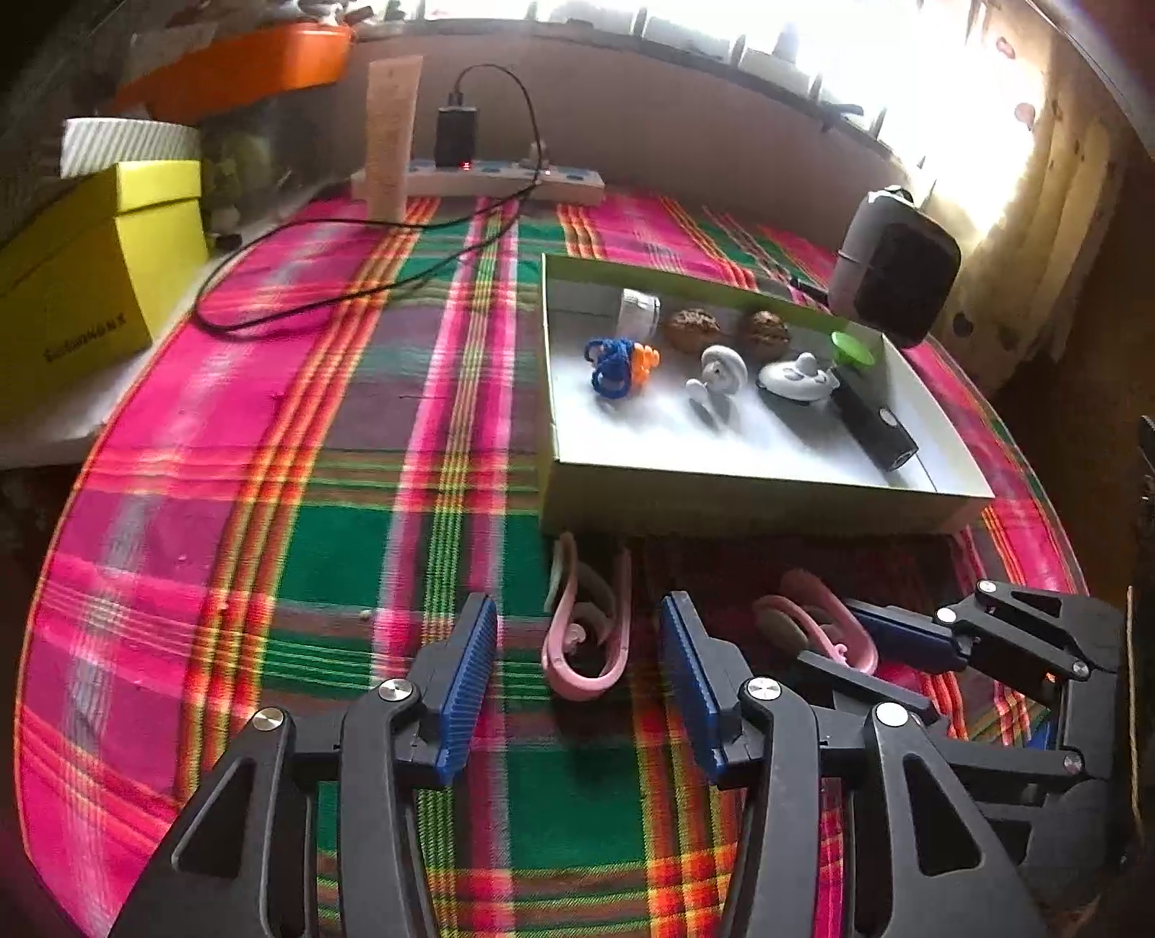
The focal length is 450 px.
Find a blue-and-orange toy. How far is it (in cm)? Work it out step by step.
Position in the image: (623, 363)
Opposite edges: (622, 339), (622, 397)
Size in pixels = 397 - 339 = 58 px
Real size ~ 2.5 cm
Depth = focal length * real size / size in pixels = 450 * 2.5 / 58 = 19.4 cm
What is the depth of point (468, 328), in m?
0.21
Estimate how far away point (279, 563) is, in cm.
12.3
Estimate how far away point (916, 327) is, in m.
0.30
